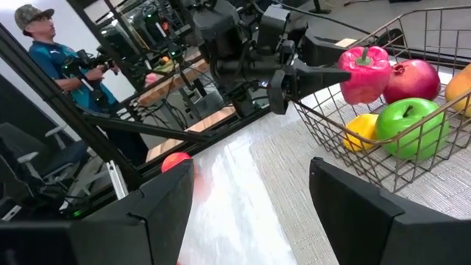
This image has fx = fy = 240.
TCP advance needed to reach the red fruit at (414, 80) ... 26.9 cm
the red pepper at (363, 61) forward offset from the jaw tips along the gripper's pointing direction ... 24.4 cm
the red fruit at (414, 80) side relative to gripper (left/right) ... right
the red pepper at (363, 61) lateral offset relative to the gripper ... right 16.9 cm
